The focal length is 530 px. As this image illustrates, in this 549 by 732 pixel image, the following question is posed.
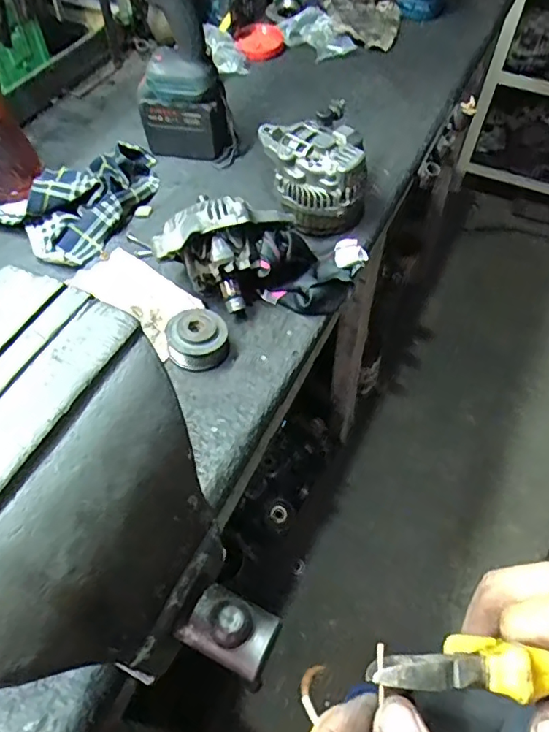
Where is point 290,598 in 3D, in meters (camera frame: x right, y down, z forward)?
(0.038, 0.537, 1.232)

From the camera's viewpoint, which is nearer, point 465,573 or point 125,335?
point 125,335

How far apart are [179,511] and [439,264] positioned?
1.724 m

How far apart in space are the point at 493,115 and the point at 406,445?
4.187ft

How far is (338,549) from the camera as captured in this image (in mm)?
1303

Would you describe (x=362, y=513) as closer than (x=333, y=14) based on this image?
No

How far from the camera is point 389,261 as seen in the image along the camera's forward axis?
1.418 m

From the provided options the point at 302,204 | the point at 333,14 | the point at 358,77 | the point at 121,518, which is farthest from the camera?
the point at 333,14

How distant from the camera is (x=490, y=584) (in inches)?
10.38

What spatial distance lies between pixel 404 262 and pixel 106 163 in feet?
2.900

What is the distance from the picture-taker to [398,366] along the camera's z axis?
1.631 m

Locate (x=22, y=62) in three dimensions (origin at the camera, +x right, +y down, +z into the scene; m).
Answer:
(-0.455, -0.549, 0.965)

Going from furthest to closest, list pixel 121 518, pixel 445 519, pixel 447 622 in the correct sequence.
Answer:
pixel 445 519 > pixel 447 622 > pixel 121 518

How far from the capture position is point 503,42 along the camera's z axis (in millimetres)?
1613

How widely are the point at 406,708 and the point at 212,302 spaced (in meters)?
0.515

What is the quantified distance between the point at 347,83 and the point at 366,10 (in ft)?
0.852

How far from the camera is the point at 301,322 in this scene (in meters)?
0.641

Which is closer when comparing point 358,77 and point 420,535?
point 358,77

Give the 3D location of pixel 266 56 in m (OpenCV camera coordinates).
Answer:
(-0.016, -0.587, 1.013)

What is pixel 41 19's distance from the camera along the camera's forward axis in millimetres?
1009

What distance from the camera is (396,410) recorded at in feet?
4.983

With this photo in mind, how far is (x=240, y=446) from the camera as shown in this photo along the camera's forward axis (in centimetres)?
54.6

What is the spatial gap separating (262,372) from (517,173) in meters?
1.893
